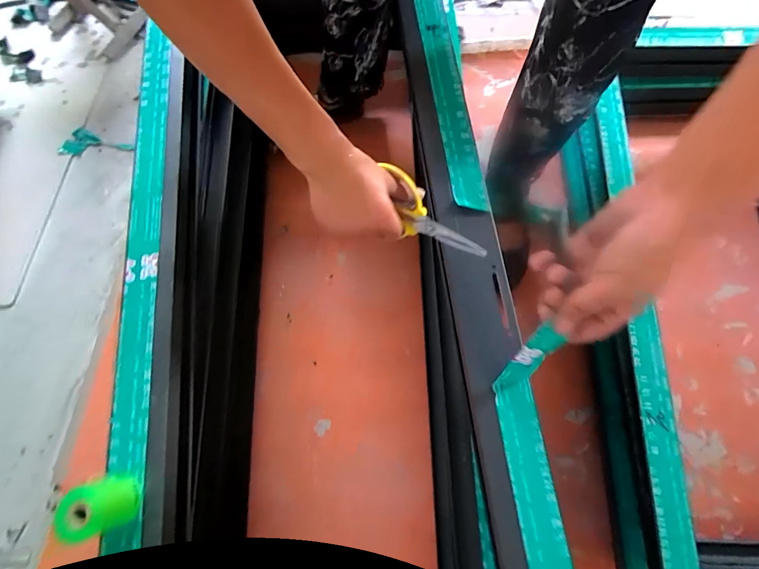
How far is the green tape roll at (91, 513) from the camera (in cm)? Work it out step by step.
Edges: (52, 525), (141, 489)
Physical size ≈ 9.4 cm
Size in the image = √((141 − 52)² + (525 − 489)²) = 96 px
Focal length ≈ 370 px
Depth = focal length × physical size / size in the image = 370 × 9.4 / 96 = 36.2 cm
